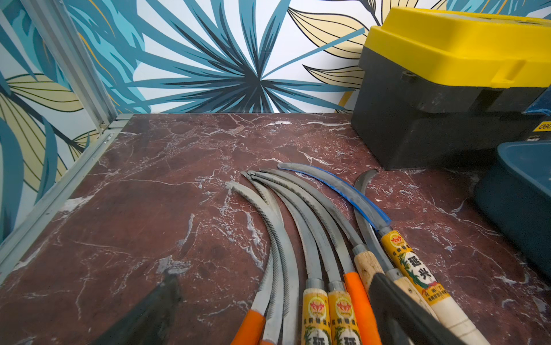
How distant is the blades seen at <298, 215> from the gripper fingertips?
=> 5.5 in away.
